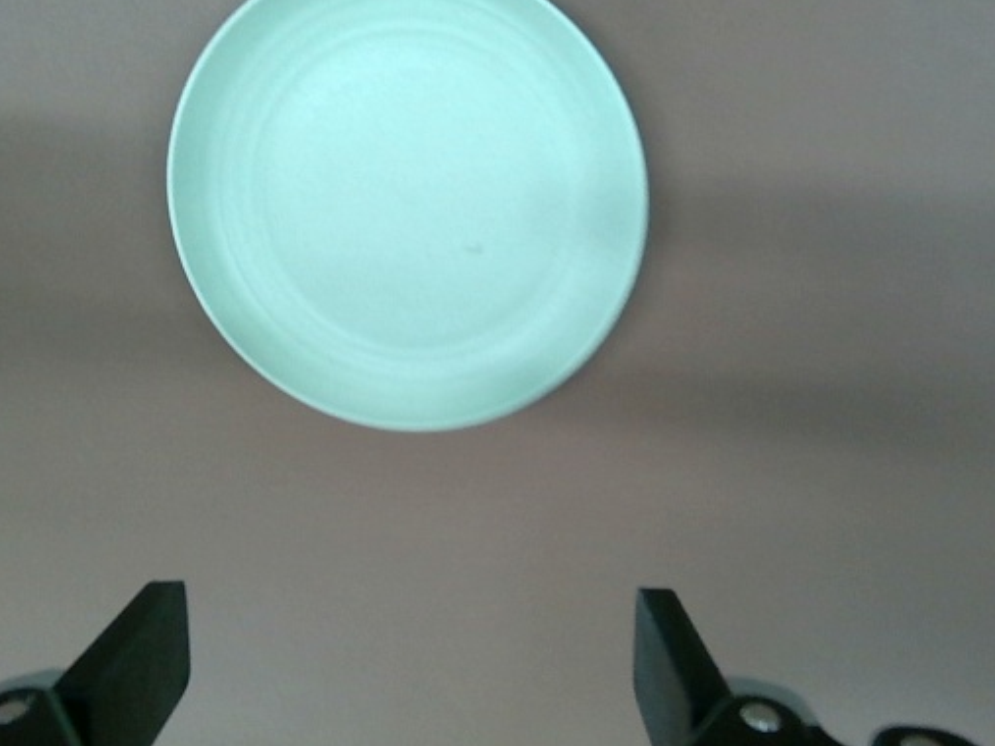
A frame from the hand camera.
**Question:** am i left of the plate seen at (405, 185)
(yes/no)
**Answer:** No

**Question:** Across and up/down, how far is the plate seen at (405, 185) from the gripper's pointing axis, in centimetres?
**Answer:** left by 1.8 / up by 10.3

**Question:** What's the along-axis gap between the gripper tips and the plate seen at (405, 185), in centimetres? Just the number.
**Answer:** 22.1

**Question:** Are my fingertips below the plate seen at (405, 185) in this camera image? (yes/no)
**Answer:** Yes

